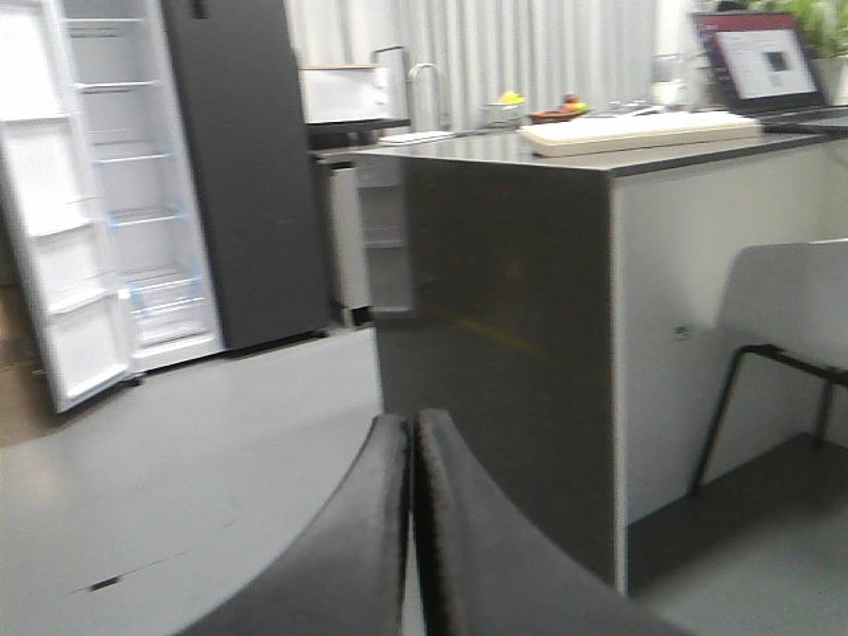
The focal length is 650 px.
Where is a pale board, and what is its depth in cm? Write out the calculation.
Pixel: (636, 130)
Edges: (526, 141), (757, 120)
Apparent size = sqrt((757 - 526)**2 + (141 - 120)**2) = 232 px
Physical size ~ 43.1 cm
Depth = focal length * physical size / apparent size = 650 * 43.1 / 232 = 120.8 cm
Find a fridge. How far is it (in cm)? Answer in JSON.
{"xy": [245, 174], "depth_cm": 272.8}
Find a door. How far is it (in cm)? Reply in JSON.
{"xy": [53, 265], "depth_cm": 228.3}
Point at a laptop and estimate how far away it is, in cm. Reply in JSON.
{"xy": [755, 60], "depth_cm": 142.6}
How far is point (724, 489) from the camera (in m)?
1.733
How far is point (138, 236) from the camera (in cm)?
306.1
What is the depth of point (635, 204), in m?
1.225
